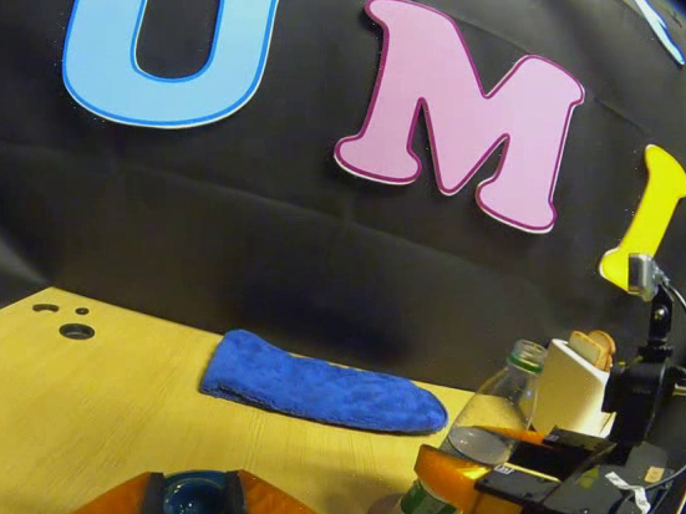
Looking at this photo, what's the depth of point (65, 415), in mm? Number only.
298
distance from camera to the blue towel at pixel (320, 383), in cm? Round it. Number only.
54
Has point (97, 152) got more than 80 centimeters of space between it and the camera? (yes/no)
No.
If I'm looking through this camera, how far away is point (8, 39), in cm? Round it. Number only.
36
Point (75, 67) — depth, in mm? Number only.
401
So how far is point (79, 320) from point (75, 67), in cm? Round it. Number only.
45
